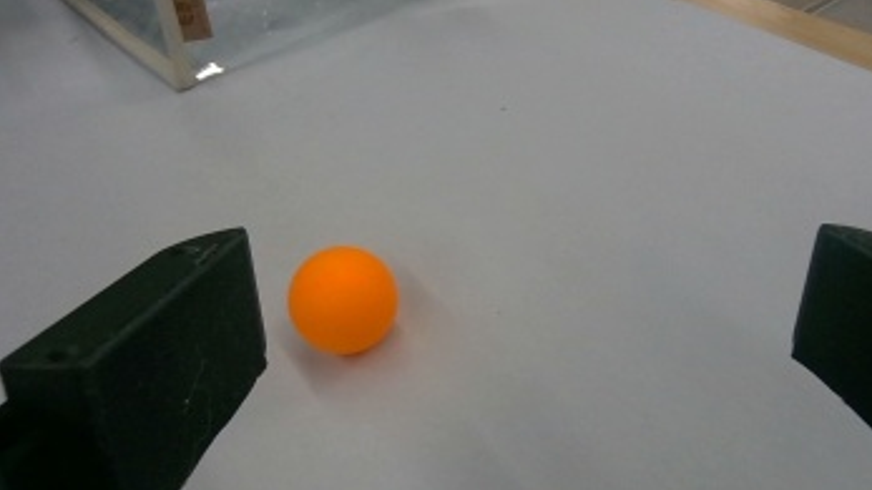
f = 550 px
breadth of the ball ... 4.0 centimetres
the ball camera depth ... 19.3 centimetres
